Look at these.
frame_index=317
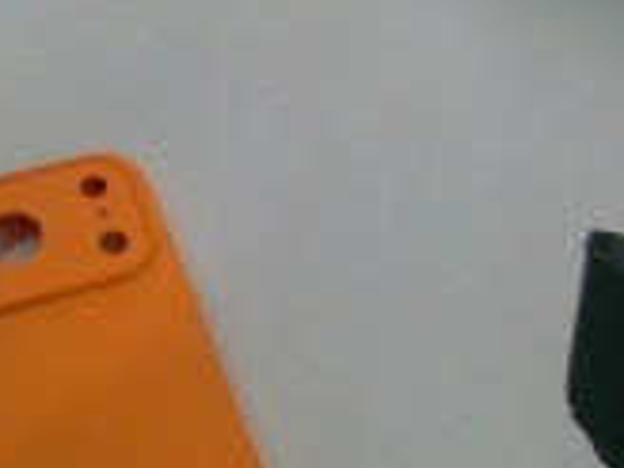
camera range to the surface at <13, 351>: 19.4 cm.
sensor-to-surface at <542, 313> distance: 23.5 cm.
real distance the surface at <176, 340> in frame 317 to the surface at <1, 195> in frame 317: 6.7 cm.
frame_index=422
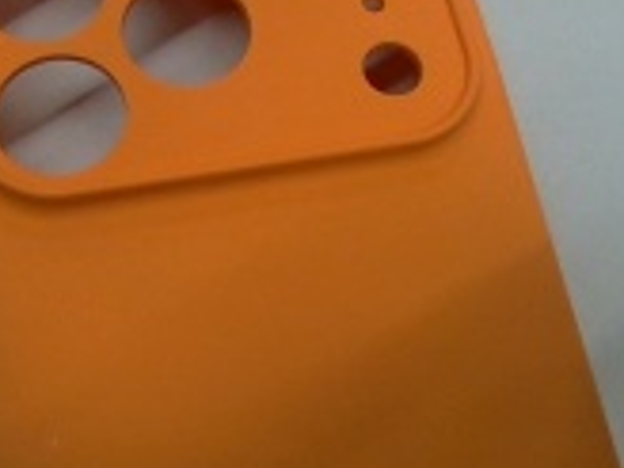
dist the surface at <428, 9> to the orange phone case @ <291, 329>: 4.8 cm.
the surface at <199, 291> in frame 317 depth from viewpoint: 22.5 cm.
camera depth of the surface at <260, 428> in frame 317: 20.4 cm.
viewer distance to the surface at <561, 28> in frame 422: 13.3 cm.
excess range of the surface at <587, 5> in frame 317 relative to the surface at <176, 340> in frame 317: 11.5 cm.
